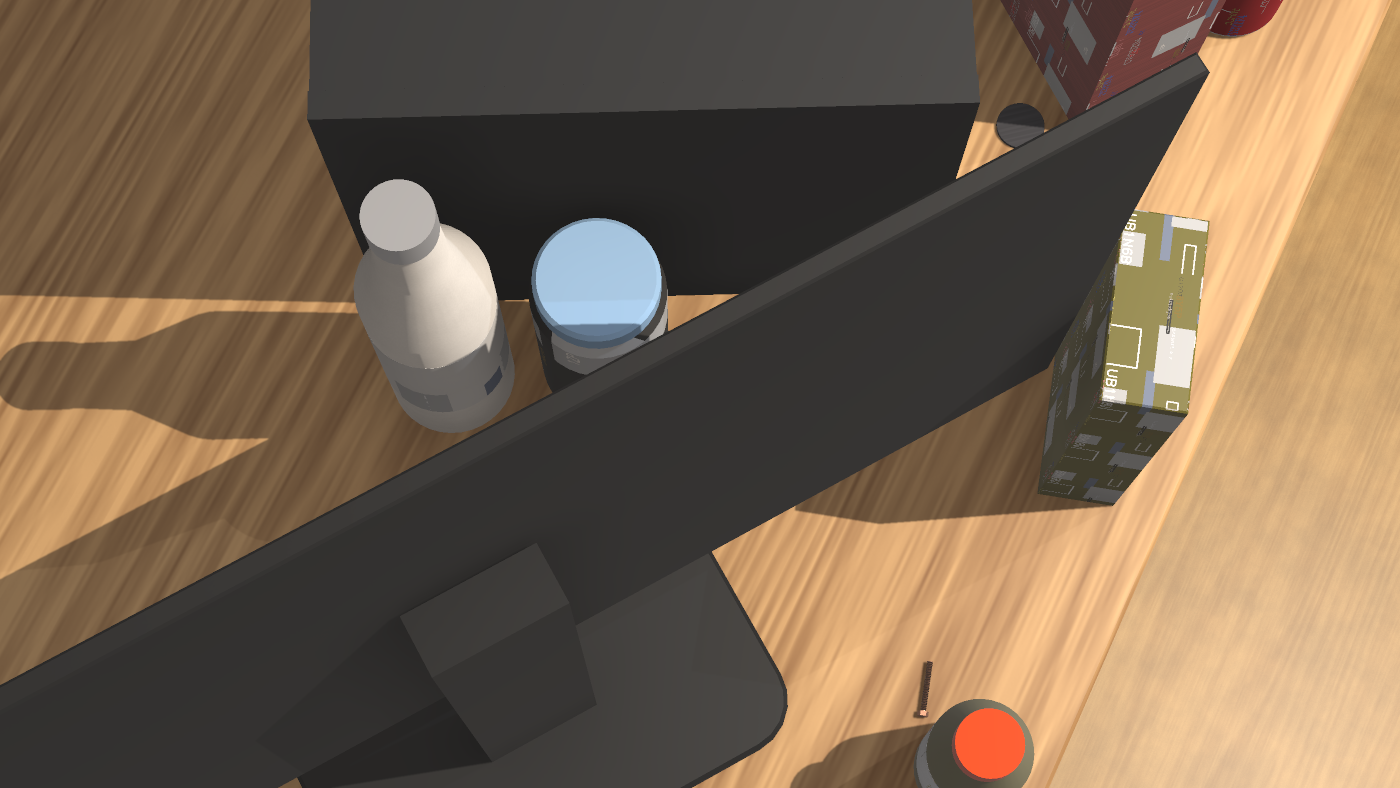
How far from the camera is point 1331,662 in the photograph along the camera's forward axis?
2.027 meters

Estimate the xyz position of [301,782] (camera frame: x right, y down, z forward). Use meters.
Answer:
(-0.184, 0.180, 1.086)

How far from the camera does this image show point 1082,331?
3.465ft

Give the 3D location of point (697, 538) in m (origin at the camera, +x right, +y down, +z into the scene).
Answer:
(-0.001, 0.062, 1.003)

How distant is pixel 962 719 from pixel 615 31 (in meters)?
0.333

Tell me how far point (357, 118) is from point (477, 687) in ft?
0.747

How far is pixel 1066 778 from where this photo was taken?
2000 mm

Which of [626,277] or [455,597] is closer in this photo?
[455,597]

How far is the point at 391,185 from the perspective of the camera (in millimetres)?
928

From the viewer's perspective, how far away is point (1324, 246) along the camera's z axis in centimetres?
212.7

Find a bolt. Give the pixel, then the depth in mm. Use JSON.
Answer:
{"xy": [925, 691], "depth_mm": 1105}

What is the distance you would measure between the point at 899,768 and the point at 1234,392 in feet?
3.535

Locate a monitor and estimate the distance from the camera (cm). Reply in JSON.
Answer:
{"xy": [601, 521], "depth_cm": 87.3}

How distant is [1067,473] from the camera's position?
3.564 feet

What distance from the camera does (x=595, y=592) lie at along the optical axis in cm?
99.3

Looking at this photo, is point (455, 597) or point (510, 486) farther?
point (455, 597)

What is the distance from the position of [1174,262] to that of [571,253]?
0.258 m

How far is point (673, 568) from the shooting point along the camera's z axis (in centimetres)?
103.7

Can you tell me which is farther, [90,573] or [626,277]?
[90,573]
